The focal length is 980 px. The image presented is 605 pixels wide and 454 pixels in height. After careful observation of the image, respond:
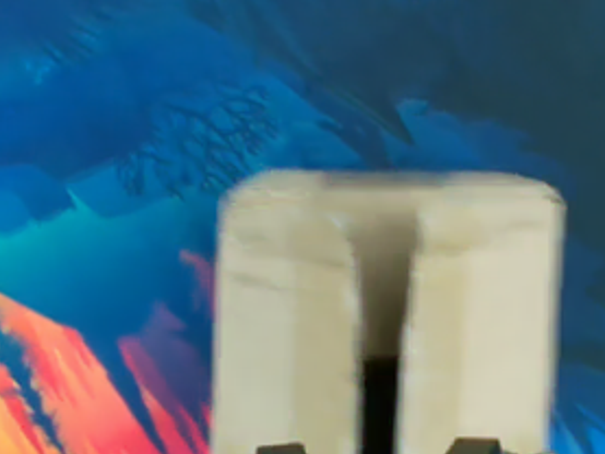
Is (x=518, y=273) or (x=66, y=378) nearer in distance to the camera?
(x=518, y=273)

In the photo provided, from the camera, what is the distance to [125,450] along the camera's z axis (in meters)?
0.479

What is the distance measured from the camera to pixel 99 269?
471mm

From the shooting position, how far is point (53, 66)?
46.3 cm

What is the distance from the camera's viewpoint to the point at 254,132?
0.460 meters

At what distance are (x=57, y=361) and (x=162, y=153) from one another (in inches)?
4.31

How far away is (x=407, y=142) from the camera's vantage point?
1.497 feet

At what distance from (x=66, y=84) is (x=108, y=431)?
164 mm

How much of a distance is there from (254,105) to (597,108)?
15.9cm

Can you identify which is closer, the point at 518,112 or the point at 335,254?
the point at 335,254

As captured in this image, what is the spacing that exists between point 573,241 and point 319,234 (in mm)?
183

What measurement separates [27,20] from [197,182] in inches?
4.17

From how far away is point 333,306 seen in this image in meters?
0.318

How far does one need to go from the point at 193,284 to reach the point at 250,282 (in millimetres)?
150

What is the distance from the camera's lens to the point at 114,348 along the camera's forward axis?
0.474 meters

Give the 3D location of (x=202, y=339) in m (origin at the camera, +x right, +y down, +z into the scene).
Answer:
(-0.047, 0.053, 0.471)

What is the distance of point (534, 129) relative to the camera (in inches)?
17.79

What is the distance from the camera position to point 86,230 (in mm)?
469

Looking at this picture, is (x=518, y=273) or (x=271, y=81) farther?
(x=271, y=81)

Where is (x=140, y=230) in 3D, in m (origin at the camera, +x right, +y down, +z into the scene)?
(-0.075, 0.001, 0.468)

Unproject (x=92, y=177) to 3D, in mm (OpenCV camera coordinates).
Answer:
(-97, -23, 467)
